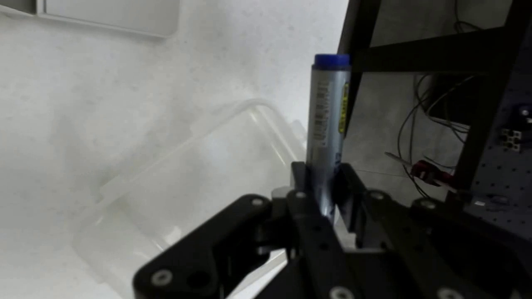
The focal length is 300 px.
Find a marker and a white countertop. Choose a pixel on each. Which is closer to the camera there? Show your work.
Marker: at (328, 107), depth: about 14.4 cm
White countertop: at (62, 99), depth: about 25.6 cm
Depths: 14.4 < 25.6
Answer: marker
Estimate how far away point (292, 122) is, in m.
0.293
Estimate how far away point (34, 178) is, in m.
0.269
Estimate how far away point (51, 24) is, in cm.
24.2
